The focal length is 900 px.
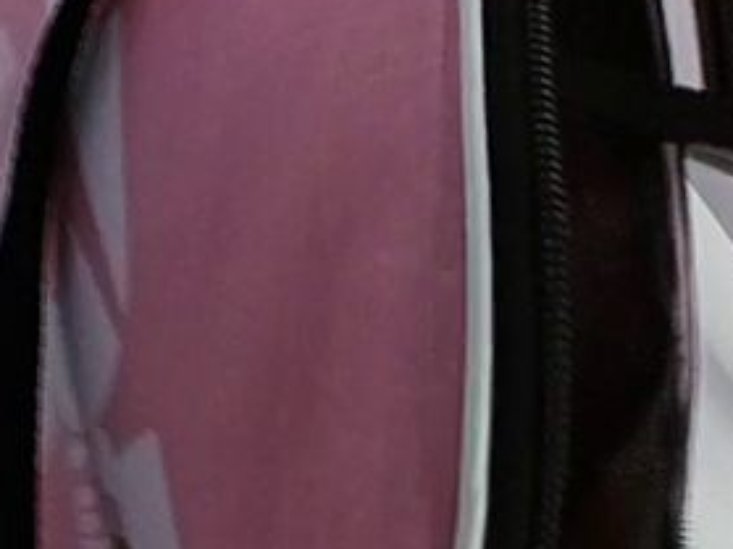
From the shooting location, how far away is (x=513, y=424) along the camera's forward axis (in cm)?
8.0

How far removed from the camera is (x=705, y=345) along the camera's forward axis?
581 millimetres

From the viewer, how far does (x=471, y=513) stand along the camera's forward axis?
0.255 ft

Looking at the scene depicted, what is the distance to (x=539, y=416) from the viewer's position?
80 mm

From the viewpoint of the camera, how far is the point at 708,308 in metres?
0.614

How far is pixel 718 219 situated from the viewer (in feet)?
2.460

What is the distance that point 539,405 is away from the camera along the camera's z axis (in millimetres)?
80

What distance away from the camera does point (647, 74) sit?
150 mm

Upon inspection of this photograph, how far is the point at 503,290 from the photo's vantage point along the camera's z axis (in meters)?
0.082
